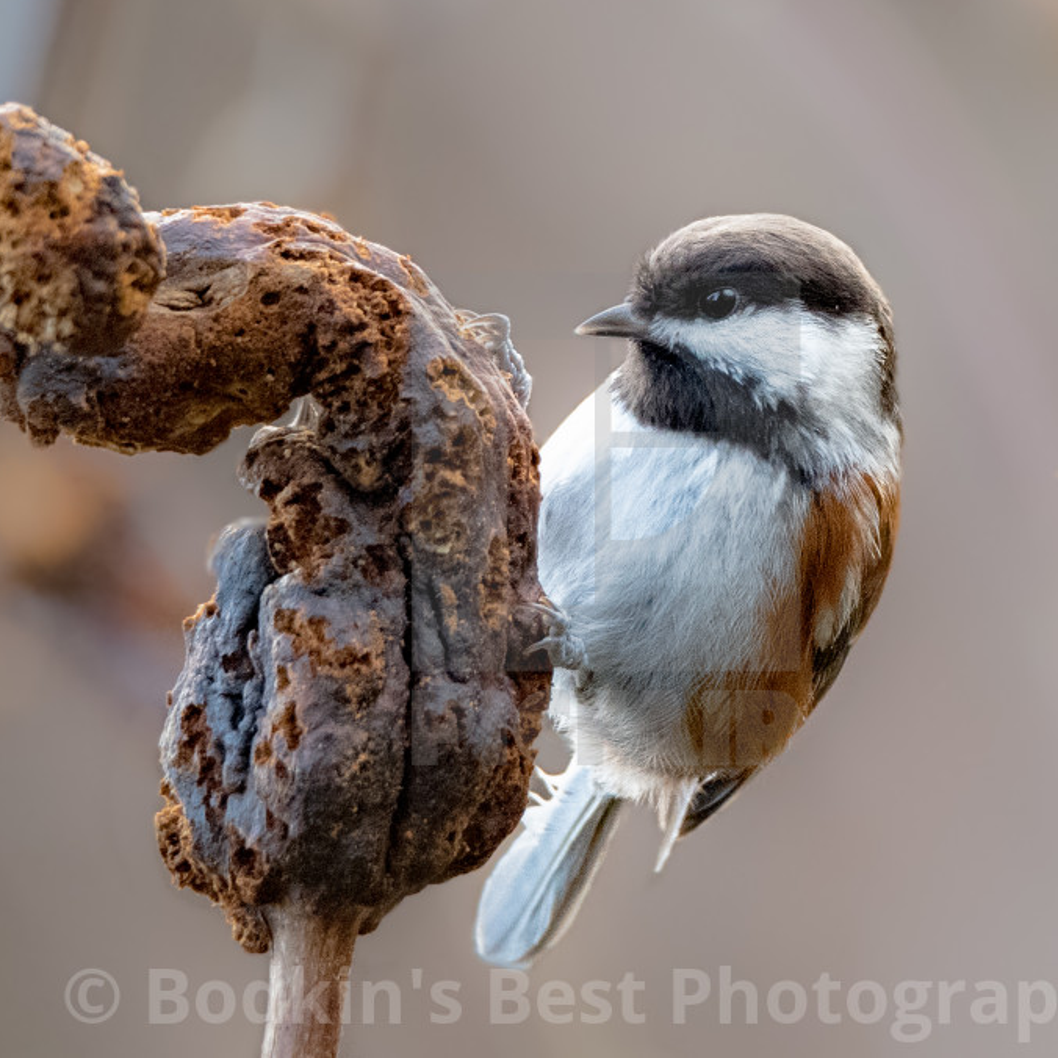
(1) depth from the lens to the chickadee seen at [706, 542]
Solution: approx. 19.5cm
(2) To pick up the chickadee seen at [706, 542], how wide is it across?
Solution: approx. 4.3cm
